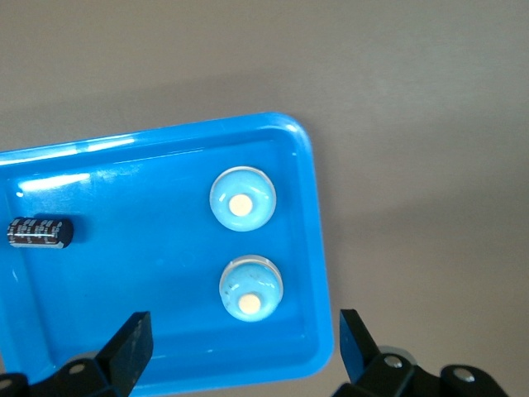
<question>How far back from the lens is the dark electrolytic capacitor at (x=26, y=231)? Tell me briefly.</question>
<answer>Roughly 296 millimetres from the viewpoint.</answer>
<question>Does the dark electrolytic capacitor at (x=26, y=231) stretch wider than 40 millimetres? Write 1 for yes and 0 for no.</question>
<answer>0</answer>
